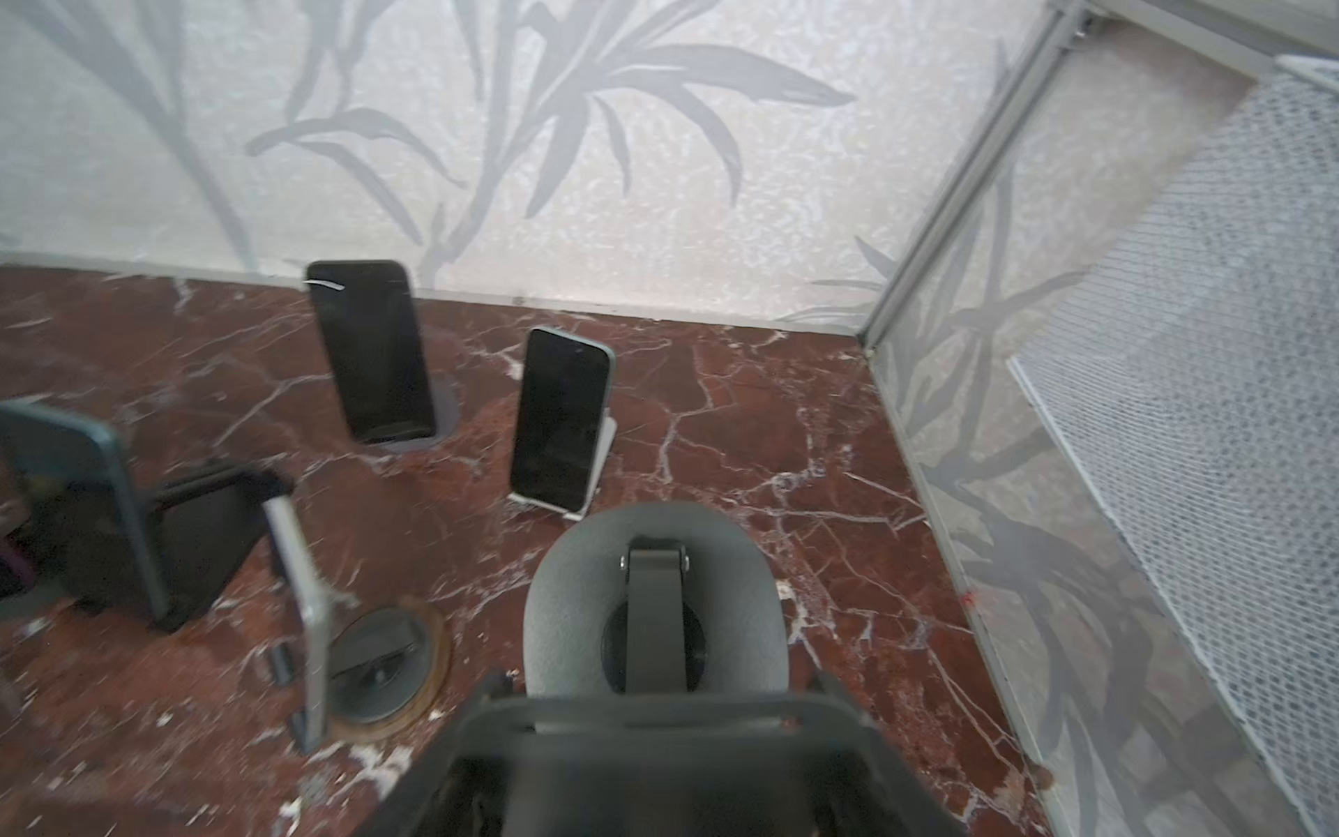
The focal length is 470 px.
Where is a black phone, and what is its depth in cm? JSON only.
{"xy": [360, 294], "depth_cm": 36.4}
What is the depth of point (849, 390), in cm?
57.9
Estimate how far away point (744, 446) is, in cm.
50.9
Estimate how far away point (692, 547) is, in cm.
15.5
